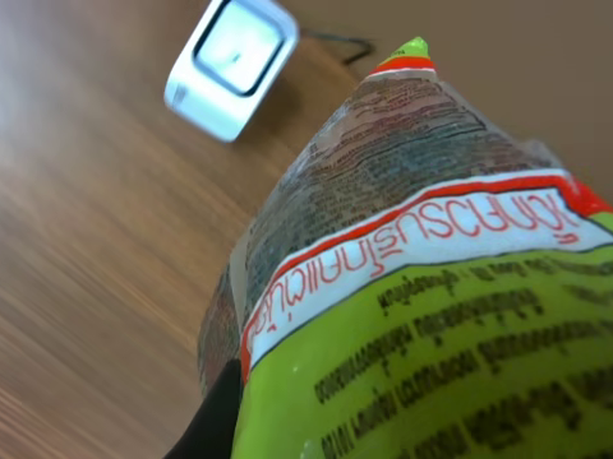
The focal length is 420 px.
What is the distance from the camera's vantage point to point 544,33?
0.57 m

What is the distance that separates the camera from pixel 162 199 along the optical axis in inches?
16.65

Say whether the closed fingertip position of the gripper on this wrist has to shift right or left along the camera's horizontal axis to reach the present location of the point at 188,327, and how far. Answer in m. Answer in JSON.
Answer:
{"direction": "left", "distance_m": 0.112}

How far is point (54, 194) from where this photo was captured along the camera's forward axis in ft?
1.25

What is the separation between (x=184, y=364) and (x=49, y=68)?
1.088ft

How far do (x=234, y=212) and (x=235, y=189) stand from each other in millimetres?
26

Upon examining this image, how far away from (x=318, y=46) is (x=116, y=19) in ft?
0.79

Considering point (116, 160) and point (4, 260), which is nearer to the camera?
point (4, 260)

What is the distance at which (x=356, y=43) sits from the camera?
0.50m

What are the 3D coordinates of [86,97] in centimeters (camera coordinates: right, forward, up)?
(-22.7, 40.3, 13.6)

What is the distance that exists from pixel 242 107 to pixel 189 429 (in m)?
0.38

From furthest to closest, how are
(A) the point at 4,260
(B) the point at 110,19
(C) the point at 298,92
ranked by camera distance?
(C) the point at 298,92, (B) the point at 110,19, (A) the point at 4,260

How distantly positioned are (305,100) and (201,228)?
205 mm

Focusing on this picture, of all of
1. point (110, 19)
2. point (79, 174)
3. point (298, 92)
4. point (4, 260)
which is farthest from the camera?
point (298, 92)

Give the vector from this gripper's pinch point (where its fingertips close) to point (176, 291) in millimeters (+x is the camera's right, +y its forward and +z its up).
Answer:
(-124, 324, -30)

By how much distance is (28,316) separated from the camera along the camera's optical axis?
360 mm

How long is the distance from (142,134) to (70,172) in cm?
8.2

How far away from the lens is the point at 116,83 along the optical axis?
0.42 meters

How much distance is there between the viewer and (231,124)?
0.42m

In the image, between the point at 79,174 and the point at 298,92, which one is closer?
the point at 79,174

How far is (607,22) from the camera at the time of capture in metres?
0.62

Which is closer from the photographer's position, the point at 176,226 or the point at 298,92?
the point at 176,226

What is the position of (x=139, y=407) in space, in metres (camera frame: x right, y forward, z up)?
(-0.164, 0.391, -0.175)

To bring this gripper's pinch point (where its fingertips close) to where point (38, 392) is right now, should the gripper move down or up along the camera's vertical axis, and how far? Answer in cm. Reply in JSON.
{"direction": "down", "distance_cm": 11.7}

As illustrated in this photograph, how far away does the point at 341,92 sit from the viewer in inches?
20.77

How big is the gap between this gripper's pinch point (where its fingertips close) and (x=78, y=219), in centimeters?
36.6

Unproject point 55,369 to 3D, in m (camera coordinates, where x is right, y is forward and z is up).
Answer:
(-0.236, 0.365, -0.132)
